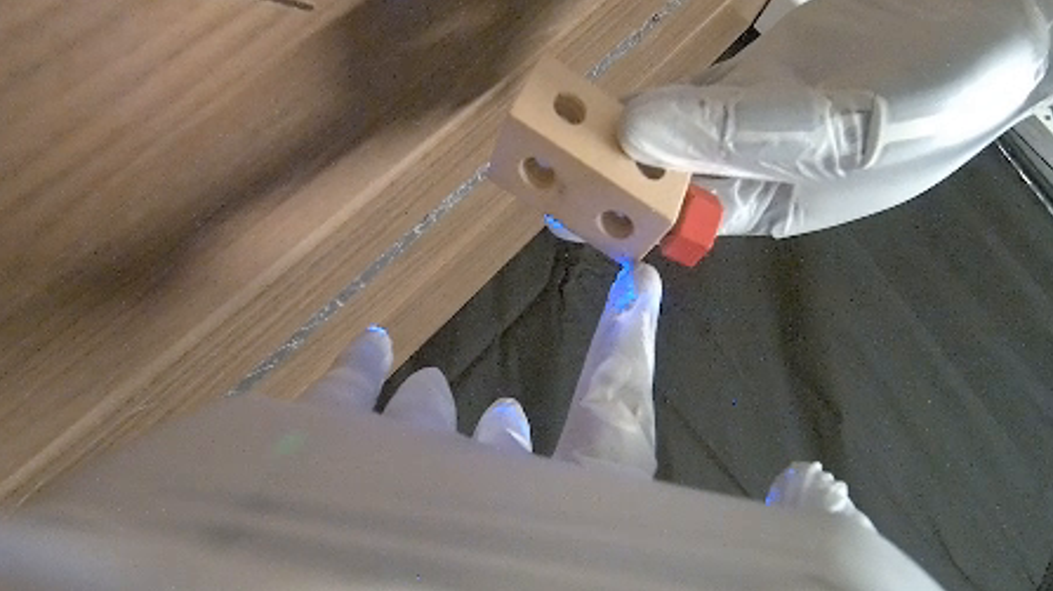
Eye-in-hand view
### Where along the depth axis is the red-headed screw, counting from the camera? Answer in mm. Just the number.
168

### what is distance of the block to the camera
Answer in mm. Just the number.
156

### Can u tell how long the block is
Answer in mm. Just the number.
57

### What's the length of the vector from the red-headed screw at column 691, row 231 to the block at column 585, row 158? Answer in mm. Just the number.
41

